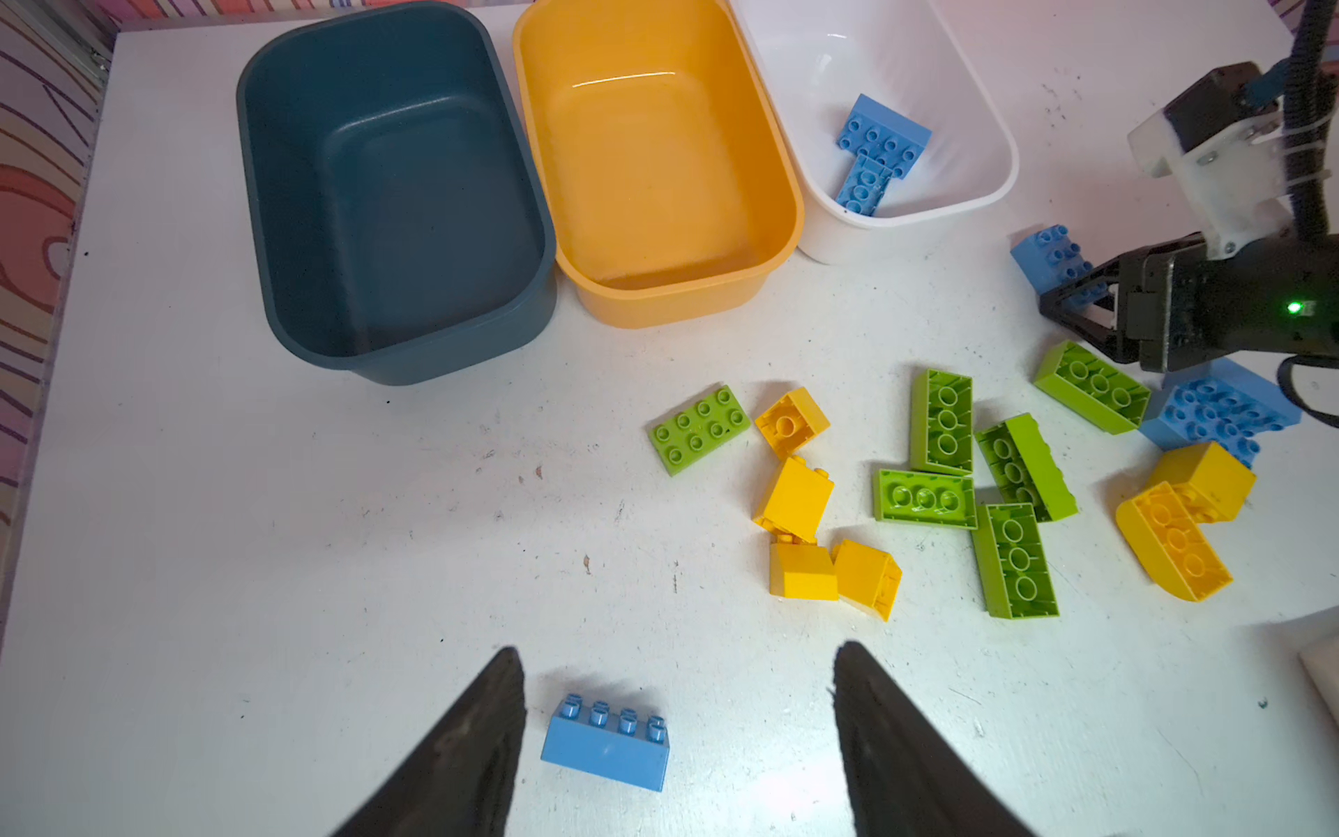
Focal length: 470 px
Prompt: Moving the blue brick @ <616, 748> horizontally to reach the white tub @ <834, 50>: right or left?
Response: right

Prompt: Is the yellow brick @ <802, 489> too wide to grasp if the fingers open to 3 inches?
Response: no

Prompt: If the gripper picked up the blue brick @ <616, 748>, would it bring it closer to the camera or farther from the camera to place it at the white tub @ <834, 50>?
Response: farther

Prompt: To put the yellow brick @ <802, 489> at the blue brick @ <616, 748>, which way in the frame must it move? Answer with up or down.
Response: down

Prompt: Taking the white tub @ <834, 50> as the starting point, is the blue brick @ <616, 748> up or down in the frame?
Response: down

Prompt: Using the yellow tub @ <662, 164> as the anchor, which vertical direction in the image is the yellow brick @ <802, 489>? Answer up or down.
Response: down

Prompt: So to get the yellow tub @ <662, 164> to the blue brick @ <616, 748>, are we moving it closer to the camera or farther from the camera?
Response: closer

